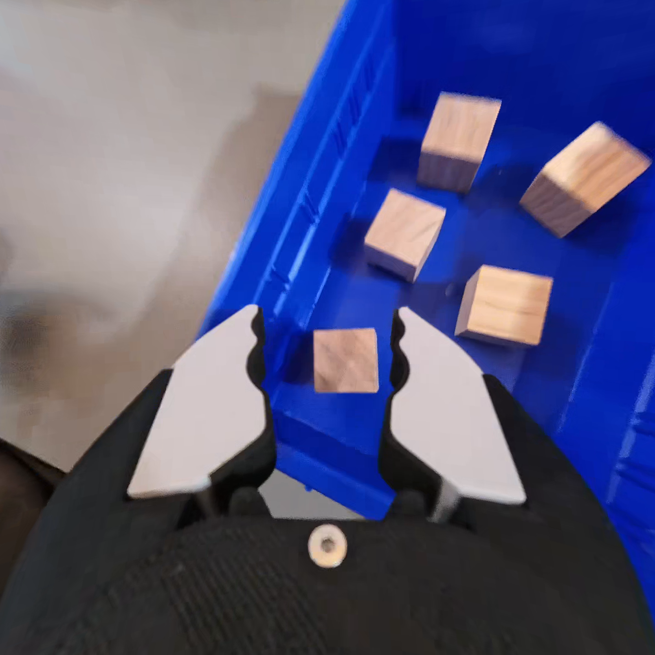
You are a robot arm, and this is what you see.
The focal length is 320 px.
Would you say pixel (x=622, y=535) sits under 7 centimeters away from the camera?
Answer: no
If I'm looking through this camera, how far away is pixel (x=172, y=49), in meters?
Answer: About 0.312 meters from the camera.
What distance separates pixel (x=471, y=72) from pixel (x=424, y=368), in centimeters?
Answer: 22.7 centimeters or so.
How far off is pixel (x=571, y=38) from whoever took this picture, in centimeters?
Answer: Maybe 17.4 centimeters.
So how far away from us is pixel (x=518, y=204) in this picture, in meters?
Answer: About 0.226 meters.
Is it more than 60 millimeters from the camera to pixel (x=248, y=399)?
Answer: yes
